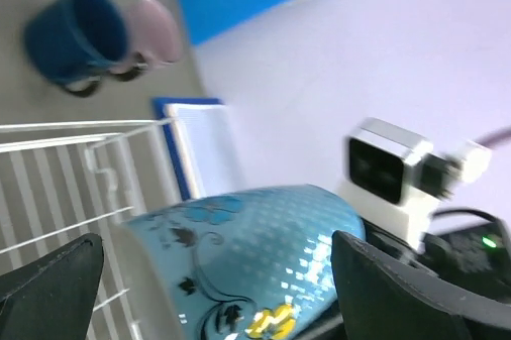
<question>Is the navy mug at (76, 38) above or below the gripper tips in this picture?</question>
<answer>above</answer>
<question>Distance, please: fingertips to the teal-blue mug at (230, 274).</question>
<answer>approx. 1.4 centimeters</answer>
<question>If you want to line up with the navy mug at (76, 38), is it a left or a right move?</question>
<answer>left</answer>
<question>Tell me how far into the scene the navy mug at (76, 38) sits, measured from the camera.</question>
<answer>approx. 39.7 centimeters</answer>
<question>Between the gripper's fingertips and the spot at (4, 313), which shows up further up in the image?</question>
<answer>the gripper's fingertips</answer>
